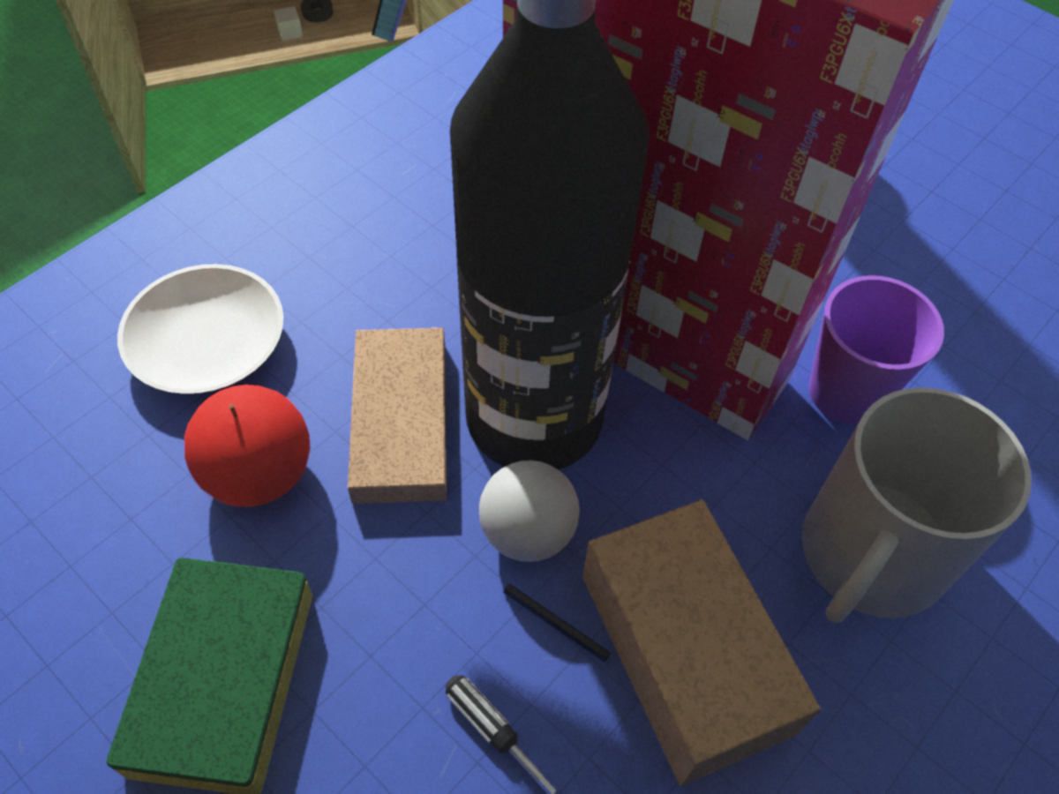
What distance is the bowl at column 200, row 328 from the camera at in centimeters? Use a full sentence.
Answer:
The bowl at column 200, row 328 lies at roughly 65.4 centimetres from the camera.
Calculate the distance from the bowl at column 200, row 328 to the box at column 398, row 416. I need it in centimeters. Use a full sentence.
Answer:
The estimated distance from the box at column 398, row 416 to the bowl at column 200, row 328 is 15.9 centimetres.
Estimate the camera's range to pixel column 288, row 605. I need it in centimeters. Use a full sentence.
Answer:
Pixel column 288, row 605 is at a depth of 52.4 centimetres.
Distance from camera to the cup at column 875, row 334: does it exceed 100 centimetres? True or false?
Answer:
False
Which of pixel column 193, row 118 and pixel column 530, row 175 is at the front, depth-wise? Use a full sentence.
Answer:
Depth-wise, of pixel column 193, row 118 and pixel column 530, row 175, the nearer is pixel column 530, row 175.
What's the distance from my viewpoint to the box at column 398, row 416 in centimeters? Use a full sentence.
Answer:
The box at column 398, row 416 lies at roughly 60.0 centimetres from the camera.
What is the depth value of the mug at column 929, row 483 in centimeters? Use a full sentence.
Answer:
Judging by eye, the mug at column 929, row 483 is 57.7 centimetres from the camera.
